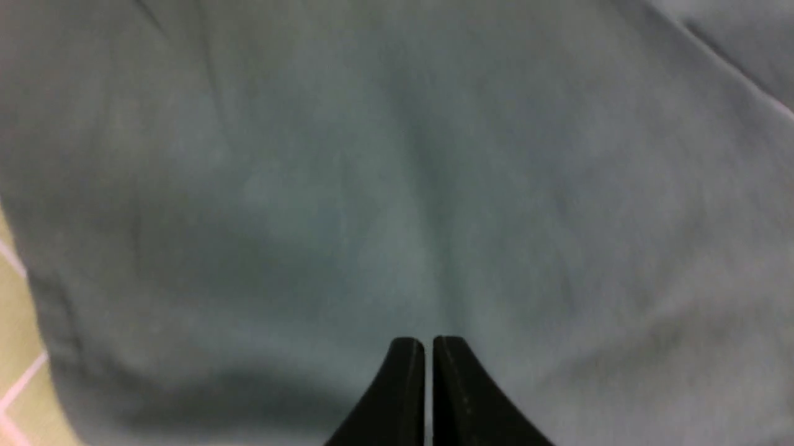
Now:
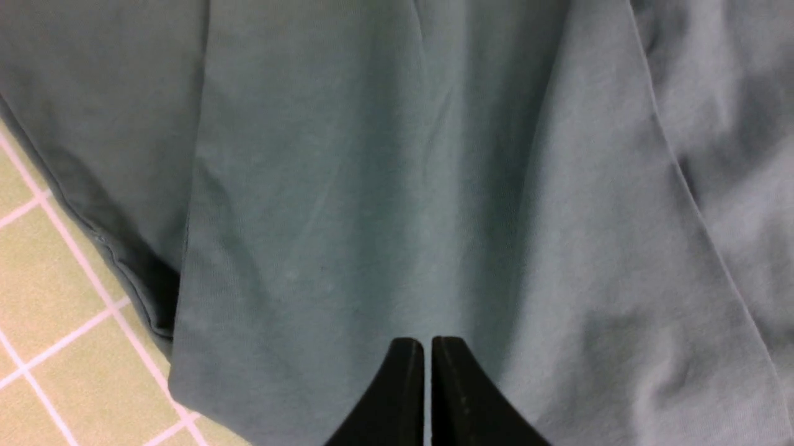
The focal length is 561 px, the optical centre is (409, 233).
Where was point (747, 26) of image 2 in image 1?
out of view
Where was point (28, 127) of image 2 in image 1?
out of view
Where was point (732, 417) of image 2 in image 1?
out of view
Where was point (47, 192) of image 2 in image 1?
out of view
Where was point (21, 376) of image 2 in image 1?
out of view
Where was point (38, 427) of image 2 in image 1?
out of view
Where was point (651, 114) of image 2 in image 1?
out of view
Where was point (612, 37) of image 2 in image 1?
out of view
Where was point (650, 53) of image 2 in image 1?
out of view
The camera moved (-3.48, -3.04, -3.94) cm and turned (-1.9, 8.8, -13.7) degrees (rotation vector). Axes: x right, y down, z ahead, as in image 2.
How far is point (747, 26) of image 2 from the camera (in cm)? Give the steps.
In image 1: out of view, so can't triangulate
Estimated depth: about 20.3 cm
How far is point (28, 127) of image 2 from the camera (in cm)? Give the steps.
In image 1: out of view, so can't triangulate
Estimated depth: about 19.2 cm
